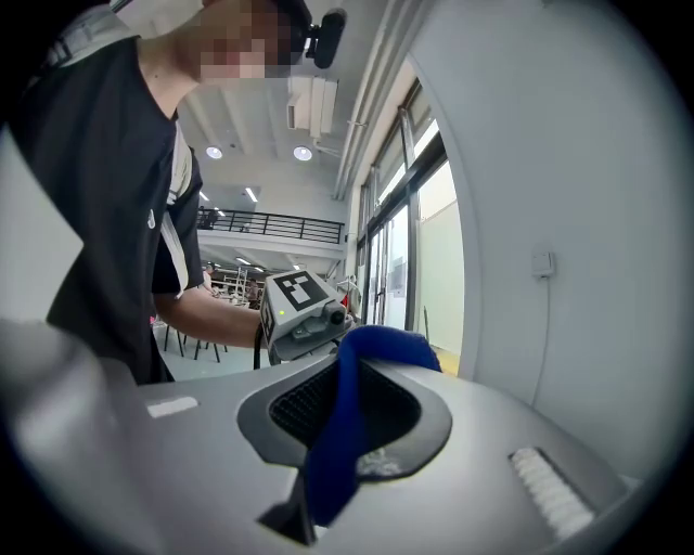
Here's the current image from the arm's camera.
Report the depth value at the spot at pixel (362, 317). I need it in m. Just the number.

3.242

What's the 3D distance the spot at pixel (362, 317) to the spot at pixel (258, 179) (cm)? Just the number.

529.7

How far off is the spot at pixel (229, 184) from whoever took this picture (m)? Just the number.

4.188

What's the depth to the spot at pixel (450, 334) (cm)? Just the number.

111.4

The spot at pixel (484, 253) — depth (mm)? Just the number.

614

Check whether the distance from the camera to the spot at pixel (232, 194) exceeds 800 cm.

No.

